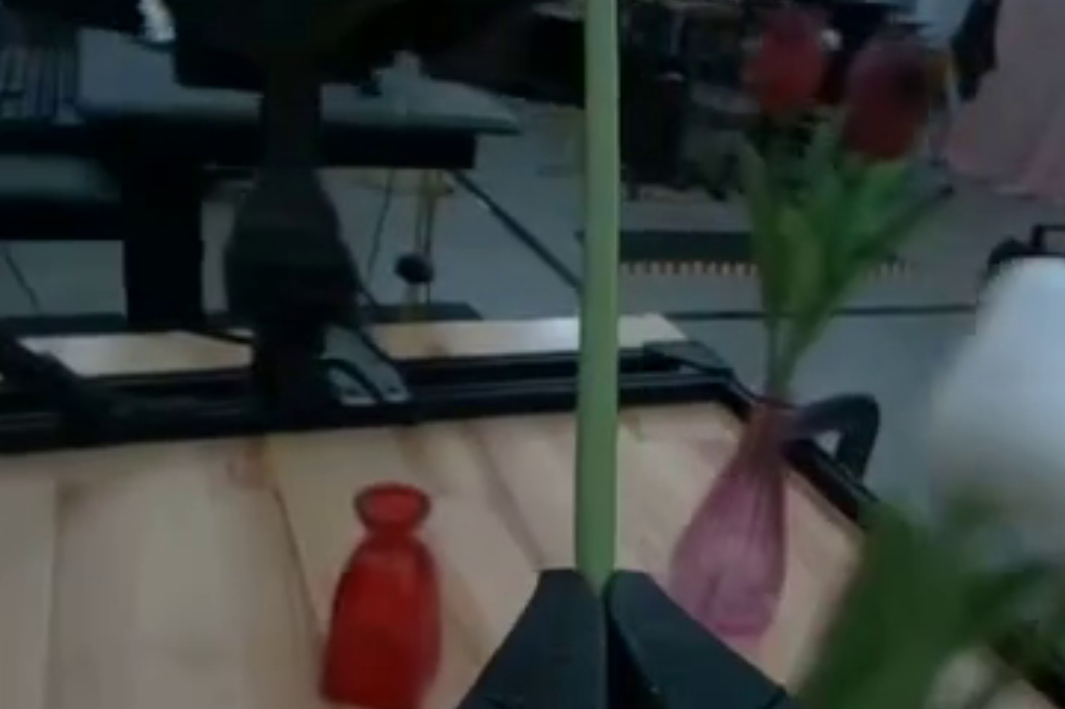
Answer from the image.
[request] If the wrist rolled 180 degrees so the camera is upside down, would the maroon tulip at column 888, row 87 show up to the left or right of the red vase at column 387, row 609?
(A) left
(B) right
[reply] A
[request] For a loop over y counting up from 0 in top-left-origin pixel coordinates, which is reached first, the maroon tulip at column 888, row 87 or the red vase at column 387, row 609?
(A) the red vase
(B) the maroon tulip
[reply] B
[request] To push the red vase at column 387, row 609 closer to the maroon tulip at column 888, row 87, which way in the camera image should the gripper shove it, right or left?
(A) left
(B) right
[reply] B
